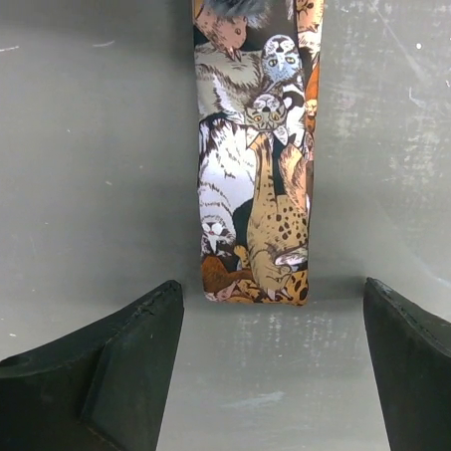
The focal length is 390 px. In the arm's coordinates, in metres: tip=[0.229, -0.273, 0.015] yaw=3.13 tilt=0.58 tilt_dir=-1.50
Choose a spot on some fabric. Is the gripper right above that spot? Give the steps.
Fabric: pixel (256, 62)
Going straight down, the gripper lands at: (271, 287)
Offset right in the picture ≈ -0.002 m
Offset up in the picture ≈ 0.078 m
Picture right, in the arm's axes = (cos(yaw), sin(yaw)) = (cos(3.13), sin(3.13)) = (-1.000, 0.012)
Picture up, in the arm's axes = (-sin(yaw), cos(yaw)) = (-0.012, -1.000)
Move = offset right * picture right + offset up * picture up = -0.002 * (-1.000, 0.012) + 0.078 * (-0.012, -1.000) = (0.001, -0.078) m
New position = tip + move = (0.229, -0.273) + (0.001, -0.078) = (0.230, -0.351) m
Length of the move = sqrt(0.001^2 + (-0.078)^2) = 0.078 m
Lined up (within 0.02 m)? 0.078 >= 0.02, so no
